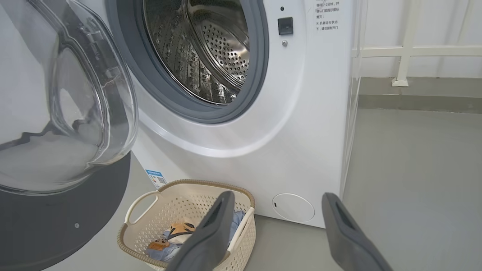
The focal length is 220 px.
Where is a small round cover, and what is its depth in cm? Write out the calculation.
Pixel: (293, 208)
Endpoints: (272, 202), (314, 213)
Size in the image = √((314 − 272)² + (213 − 202)²) = 43 px
Physical size ≈ 10.4 cm
Distance from the camera = focal length × physical size ÷ size in the image = 220 × 10.4 ÷ 43 = 53.2 cm
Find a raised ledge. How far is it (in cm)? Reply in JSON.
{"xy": [456, 90], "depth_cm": 90.9}
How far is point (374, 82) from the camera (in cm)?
107.1
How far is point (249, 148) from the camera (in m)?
0.470
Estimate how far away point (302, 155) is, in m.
0.418
